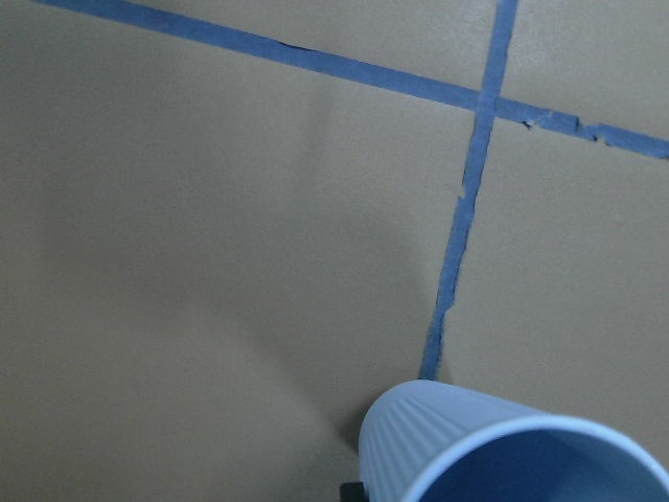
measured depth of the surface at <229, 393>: 225 mm
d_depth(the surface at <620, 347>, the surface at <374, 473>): 50 mm
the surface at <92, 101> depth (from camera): 218 mm
